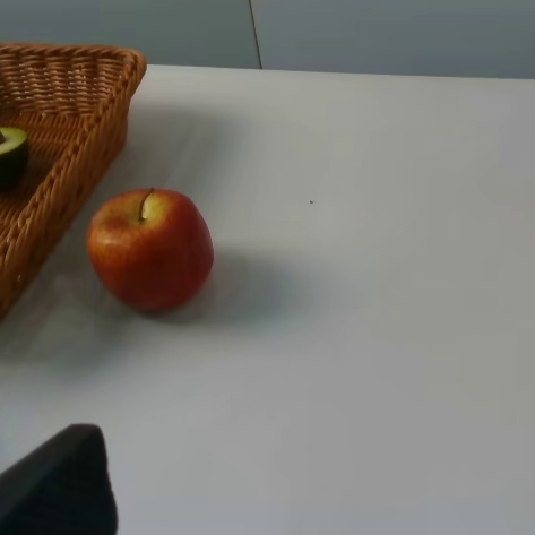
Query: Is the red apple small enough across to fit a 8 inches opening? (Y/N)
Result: Y
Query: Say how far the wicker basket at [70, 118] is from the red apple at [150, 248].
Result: roughly 9.9 inches
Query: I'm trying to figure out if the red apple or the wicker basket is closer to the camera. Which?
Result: the red apple
